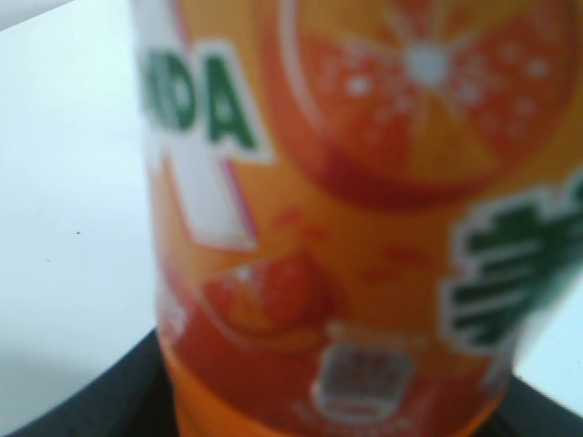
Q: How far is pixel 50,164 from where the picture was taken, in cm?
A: 28.4 centimetres.
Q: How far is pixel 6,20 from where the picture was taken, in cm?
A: 47.7 centimetres.
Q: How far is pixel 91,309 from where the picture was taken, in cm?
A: 20.0 centimetres.
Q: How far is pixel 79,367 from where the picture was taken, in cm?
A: 17.8 centimetres.
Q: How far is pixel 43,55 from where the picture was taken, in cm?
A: 41.1 centimetres.
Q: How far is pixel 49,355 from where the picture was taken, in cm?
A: 18.1 centimetres.
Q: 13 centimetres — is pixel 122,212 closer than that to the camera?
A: nope
